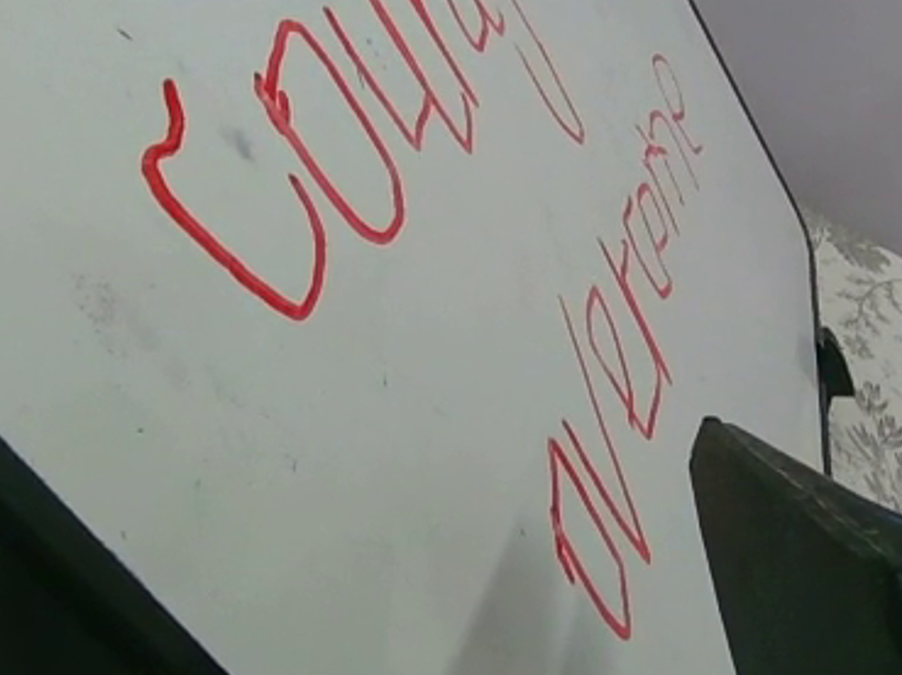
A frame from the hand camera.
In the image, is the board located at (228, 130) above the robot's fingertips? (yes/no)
Yes

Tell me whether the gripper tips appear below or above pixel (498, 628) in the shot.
Above

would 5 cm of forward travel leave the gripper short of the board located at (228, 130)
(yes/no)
No

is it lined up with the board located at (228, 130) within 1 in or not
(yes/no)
No

